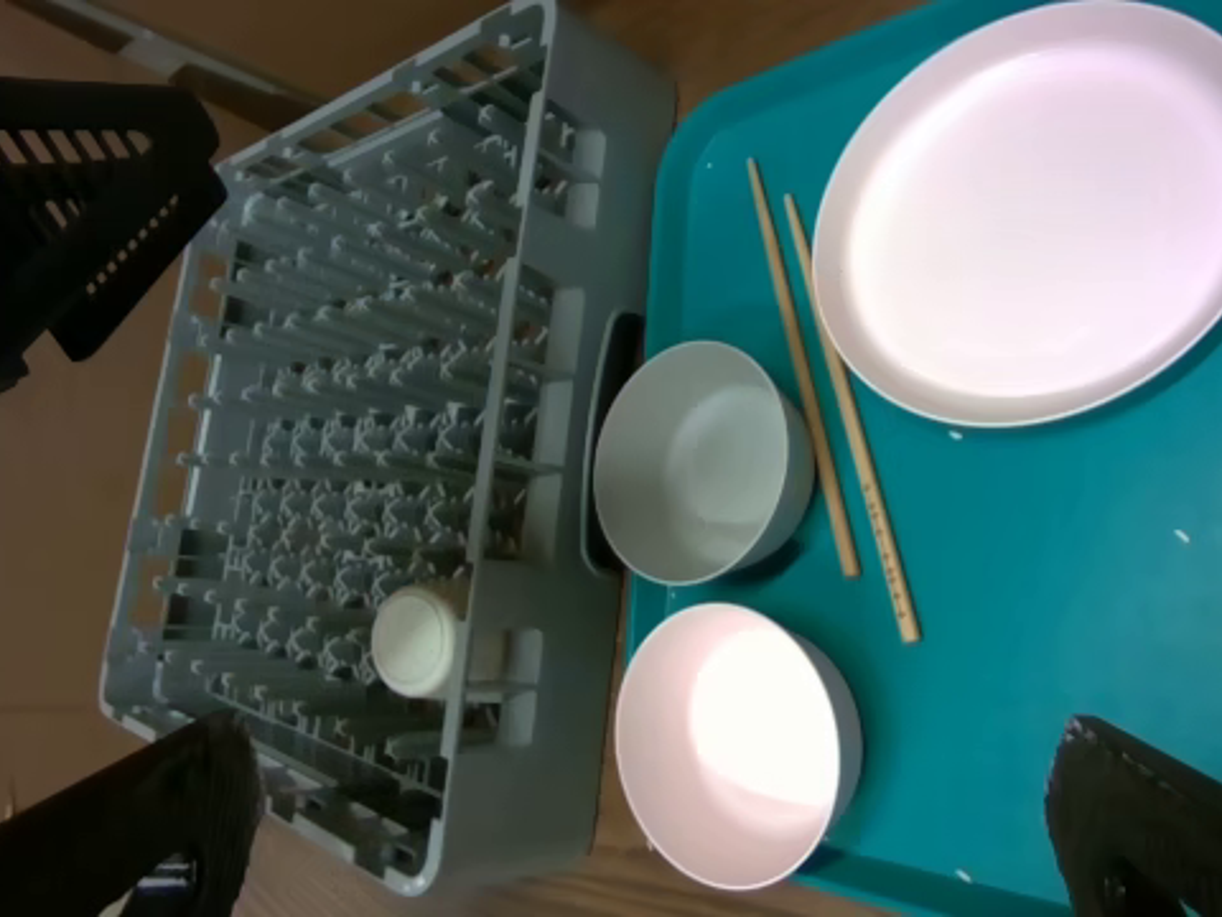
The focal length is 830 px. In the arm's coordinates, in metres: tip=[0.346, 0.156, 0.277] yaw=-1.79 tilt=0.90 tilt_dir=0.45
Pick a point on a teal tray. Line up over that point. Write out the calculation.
Teal tray: pixel (1141, 627)
Spot straight below the gripper: (1115, 687)
Gap right in the picture ≈ 0.011 m
Gap up in the picture ≈ 0.022 m
Picture right, in the arm's axes = (cos(yaw), sin(yaw)) = (cos(-1.79), sin(-1.79)) = (-0.217, -0.976)
Picture up, in the arm's axes = (-sin(yaw), cos(yaw)) = (0.976, -0.217)
Move = gap right × picture right + gap up × picture up = 0.011 × (-0.217, -0.976) + 0.022 × (0.976, -0.217) = (0.019, -0.016) m
New position = tip + move = (0.346, 0.156) + (0.019, -0.016) = (0.365, 0.140) m
Distance to move = √(0.019² + (-0.016)²) = 0.025 m
Lined up to begin with (within 0.02 m)? 0.025 ≥ 0.02, so no
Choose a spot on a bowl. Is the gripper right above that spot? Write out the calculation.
Bowl: pixel (703, 462)
Spot straight below the gripper: (1115, 687)
Gap right in the picture ≈ -0.189 m
Gap up in the picture ≈ 0.114 m
Picture right, in the arm's axes = (cos(yaw), sin(yaw)) = (cos(-1.79), sin(-1.79)) = (-0.217, -0.976)
Picture up, in the arm's axes = (-sin(yaw), cos(yaw)) = (0.976, -0.217)
Move = gap right × picture right + gap up × picture up = -0.189 × (-0.217, -0.976) + 0.114 × (0.976, -0.217) = (0.152, 0.160) m
New position = tip + move = (0.346, 0.156) + (0.152, 0.160) = (0.498, 0.316) m
Distance to move = √(0.152² + 0.160²) = 0.221 m
Lined up (within 0.02 m)? 0.221 ≥ 0.02, so no
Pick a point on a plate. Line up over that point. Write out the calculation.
Plate: pixel (1050, 205)
Spot straight below the gripper: (1115, 687)
Gap right in the picture ≈ -0.002 m
Gap up in the picture ≈ 0.201 m
Picture right, in the arm's axes = (cos(yaw), sin(yaw)) = (cos(-1.79), sin(-1.79)) = (-0.217, -0.976)
Picture up, in the arm's axes = (-sin(yaw), cos(yaw)) = (0.976, -0.217)
Move = gap right × picture right + gap up × picture up = -0.002 × (-0.217, -0.976) + 0.201 × (0.976, -0.217) = (0.197, -0.042) m
New position = tip + move = (0.346, 0.156) + (0.197, -0.042) = (0.543, 0.114) m
Distance to move = √(0.197² + (-0.042)²) = 0.201 m
Lined up to begin with (within 0.02 m)? 0.201 ≥ 0.02, so no
